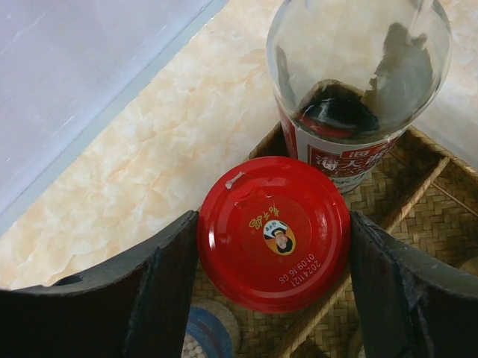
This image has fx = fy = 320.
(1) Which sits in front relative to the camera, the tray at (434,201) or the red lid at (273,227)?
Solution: From the camera's viewpoint, the closer of the tray at (434,201) and the red lid at (273,227) is the red lid.
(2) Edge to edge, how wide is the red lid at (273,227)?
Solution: A gripper closing on the red lid at (273,227) needs an opening of about 6 cm.
